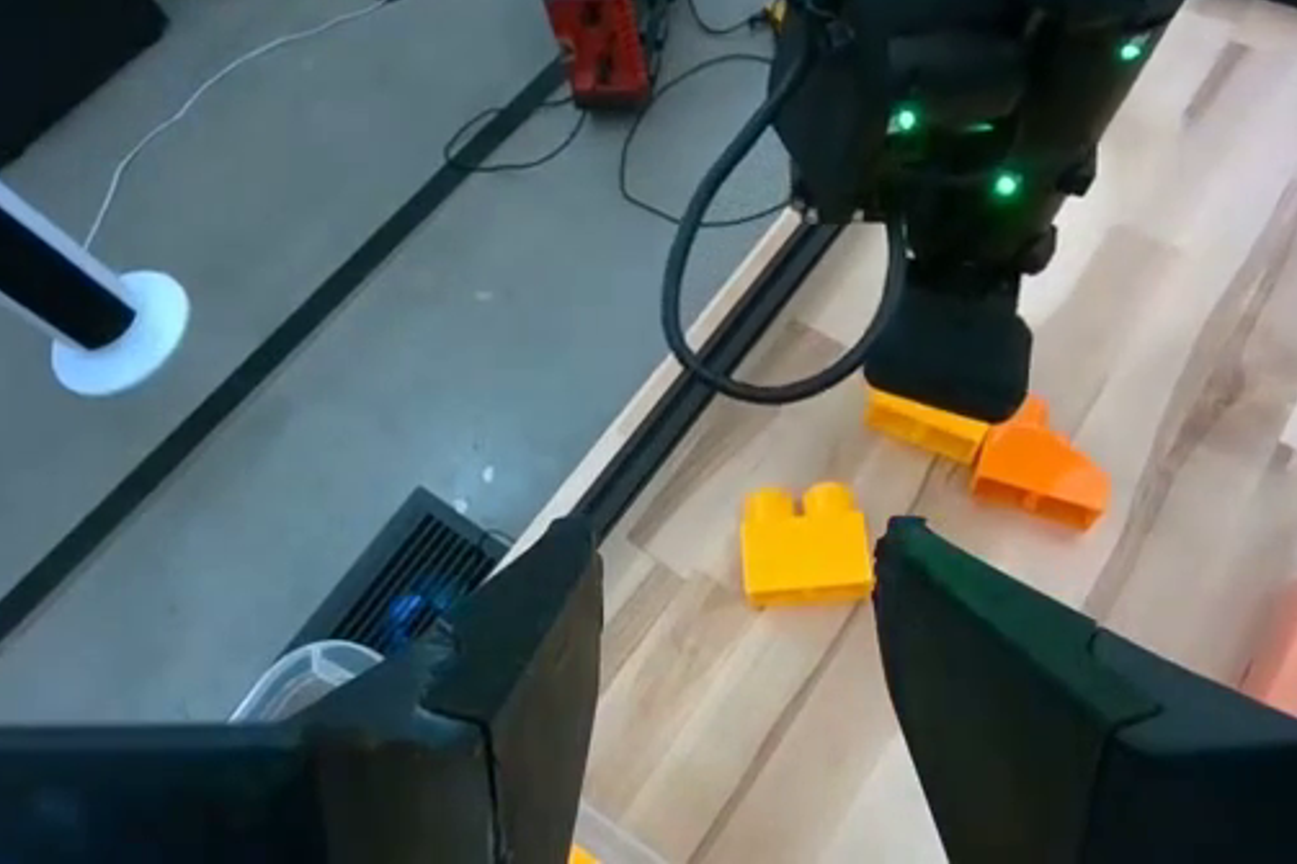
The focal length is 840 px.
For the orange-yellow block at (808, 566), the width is 6.4 cm.
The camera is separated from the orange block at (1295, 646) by 36.4 cm.
